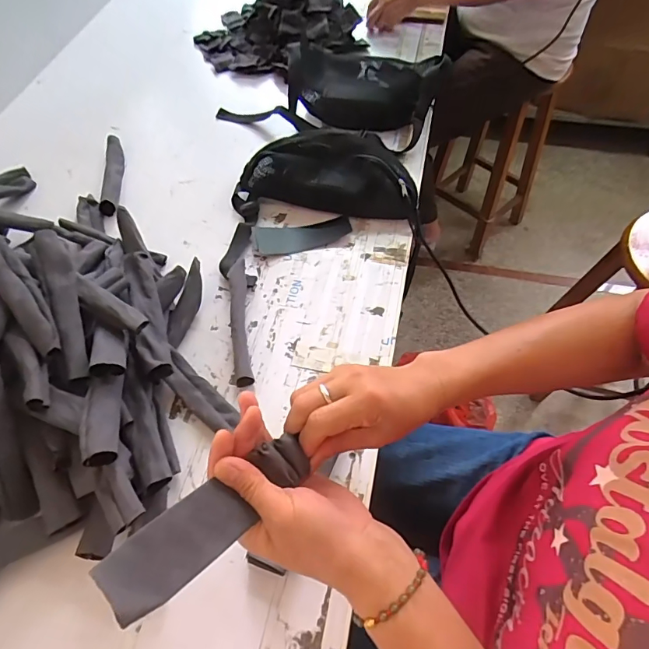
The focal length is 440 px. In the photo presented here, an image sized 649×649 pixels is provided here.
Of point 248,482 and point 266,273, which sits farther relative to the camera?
point 266,273

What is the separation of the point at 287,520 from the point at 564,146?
2035 millimetres

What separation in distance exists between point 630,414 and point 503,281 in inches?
53.44

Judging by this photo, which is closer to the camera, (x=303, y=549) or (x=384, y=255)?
(x=303, y=549)

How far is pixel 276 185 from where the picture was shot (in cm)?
71.1

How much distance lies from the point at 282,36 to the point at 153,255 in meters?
0.592

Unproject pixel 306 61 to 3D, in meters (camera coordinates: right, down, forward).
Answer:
(-0.034, -0.487, 0.807)

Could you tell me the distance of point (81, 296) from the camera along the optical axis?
510mm

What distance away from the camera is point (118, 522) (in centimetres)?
41.6

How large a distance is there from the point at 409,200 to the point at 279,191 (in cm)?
21.0

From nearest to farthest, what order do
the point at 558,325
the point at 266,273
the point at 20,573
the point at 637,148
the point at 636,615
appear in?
the point at 636,615 → the point at 558,325 → the point at 20,573 → the point at 266,273 → the point at 637,148

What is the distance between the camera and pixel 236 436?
0.319 metres

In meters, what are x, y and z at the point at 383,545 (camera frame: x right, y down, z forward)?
(0.042, 0.156, 0.310)

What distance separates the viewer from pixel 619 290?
1557mm

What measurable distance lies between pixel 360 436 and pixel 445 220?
1462 mm

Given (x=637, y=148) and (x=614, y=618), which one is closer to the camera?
(x=614, y=618)

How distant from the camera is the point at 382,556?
0.998 ft

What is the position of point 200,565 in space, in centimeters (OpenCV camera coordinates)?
(-8.1, 15.6, 28.3)

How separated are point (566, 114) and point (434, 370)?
1.760 m

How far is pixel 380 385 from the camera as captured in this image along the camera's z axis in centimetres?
33.6

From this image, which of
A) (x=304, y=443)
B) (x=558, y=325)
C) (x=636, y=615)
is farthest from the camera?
(x=558, y=325)

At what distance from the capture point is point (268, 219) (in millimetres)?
721

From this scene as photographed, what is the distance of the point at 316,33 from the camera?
902 millimetres
